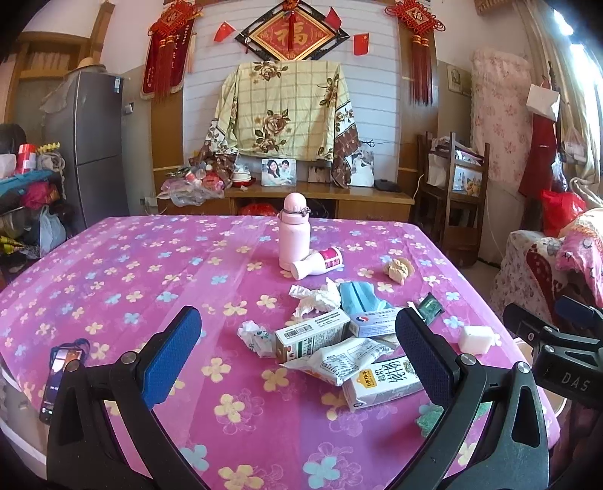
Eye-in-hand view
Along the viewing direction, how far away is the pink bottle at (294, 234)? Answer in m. Around 0.48 m
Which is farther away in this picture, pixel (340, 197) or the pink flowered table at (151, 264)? Pixel (340, 197)
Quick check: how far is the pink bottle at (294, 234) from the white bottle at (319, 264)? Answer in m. Around 0.08 m
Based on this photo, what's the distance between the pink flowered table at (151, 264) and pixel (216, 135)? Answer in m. Around 1.23 m
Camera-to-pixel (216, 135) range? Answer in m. Around 1.41 m
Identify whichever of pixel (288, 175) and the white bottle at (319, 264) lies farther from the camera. Pixel (288, 175)
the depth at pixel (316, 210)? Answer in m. Around 1.65 m
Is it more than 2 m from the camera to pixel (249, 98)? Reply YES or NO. NO
